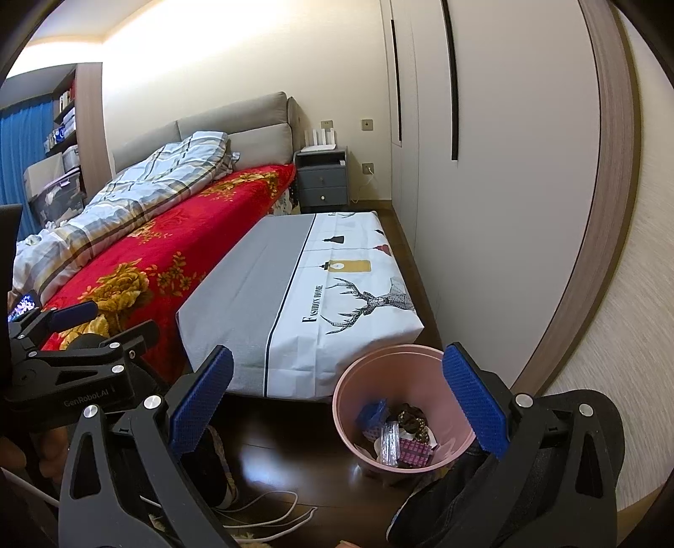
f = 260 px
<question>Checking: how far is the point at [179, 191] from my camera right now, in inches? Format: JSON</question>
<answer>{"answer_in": 37.8}</answer>
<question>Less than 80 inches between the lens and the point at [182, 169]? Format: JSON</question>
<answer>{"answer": true}</answer>
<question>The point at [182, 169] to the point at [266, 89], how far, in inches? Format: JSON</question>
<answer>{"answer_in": 37.7}</answer>
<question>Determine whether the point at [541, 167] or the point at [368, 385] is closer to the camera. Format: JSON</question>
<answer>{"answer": "point at [541, 167]"}</answer>
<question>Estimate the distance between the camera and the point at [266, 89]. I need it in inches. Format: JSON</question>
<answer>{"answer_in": 59.0}</answer>
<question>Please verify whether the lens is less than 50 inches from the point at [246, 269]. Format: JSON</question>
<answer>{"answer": true}</answer>
